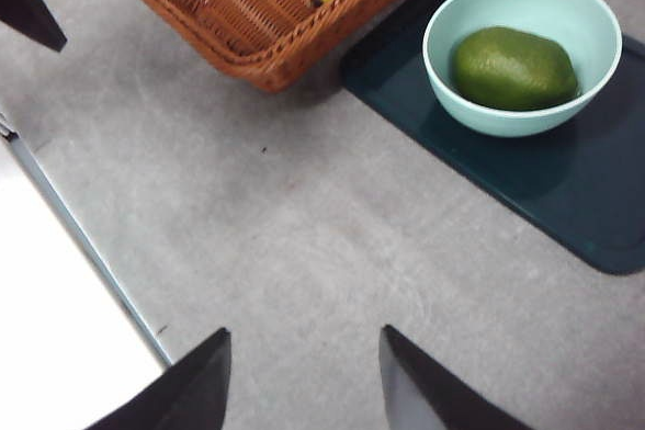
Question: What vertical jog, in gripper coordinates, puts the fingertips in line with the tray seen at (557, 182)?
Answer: The up/down move of the end effector in its own frame that lines it up with the tray seen at (557, 182) is 0.9in down.

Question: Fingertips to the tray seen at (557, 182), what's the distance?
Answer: About 10.9in from the tray seen at (557, 182).

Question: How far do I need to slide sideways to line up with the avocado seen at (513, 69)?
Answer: Maybe 5.4in to the right.

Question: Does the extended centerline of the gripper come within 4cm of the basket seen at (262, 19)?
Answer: No.

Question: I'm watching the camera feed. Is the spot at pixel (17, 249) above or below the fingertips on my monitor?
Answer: The spot at pixel (17, 249) appears above the fingertips in the shot.

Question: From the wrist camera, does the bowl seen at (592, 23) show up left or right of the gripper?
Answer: Hmm, right.

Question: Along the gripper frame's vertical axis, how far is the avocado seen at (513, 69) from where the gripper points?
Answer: It's 1.9in up.

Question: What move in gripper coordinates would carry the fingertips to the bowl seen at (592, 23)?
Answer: Move the gripper 7.5in to the right, 3.0in up and 9.7in forward.

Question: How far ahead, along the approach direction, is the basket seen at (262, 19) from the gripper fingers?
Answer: 15.0in in the pointing direction.

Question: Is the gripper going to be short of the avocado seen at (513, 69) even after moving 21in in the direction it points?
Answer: No.

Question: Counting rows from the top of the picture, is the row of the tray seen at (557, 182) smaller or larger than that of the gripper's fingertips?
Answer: The row number is smaller for the tray seen at (557, 182).

